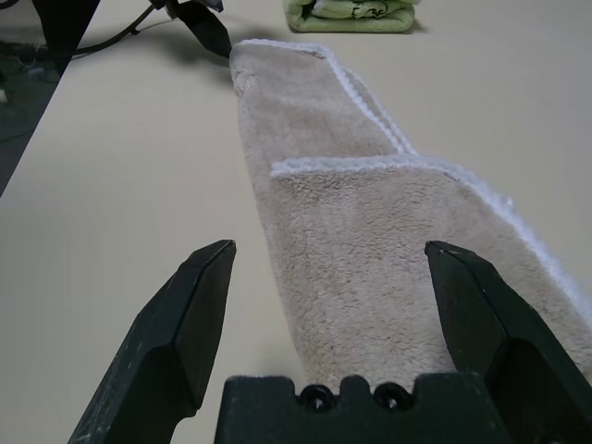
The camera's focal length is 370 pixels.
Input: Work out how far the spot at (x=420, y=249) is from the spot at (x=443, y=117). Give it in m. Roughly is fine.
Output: 0.17 m
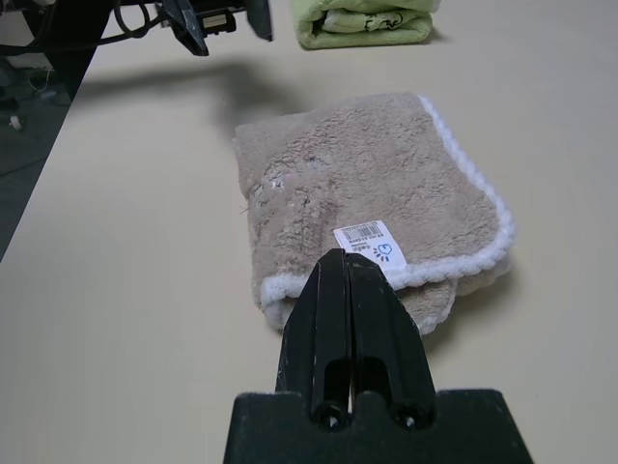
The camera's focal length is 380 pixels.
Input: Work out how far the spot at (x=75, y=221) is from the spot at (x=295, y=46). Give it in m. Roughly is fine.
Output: 0.35 m
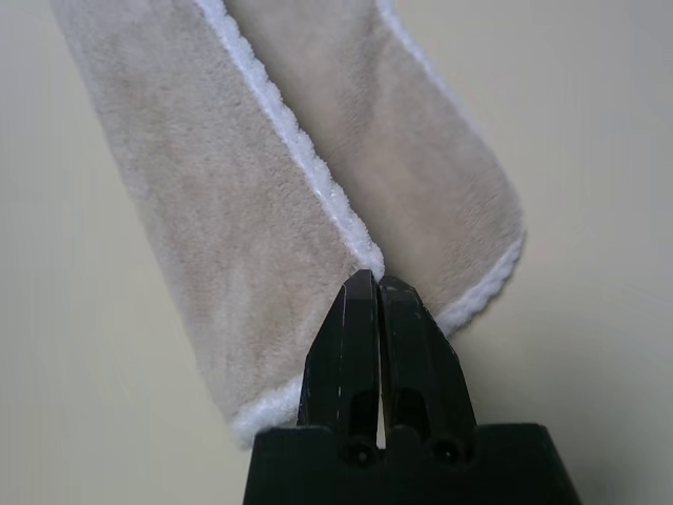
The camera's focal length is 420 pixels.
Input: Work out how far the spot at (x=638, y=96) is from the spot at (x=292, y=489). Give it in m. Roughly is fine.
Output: 0.25 m
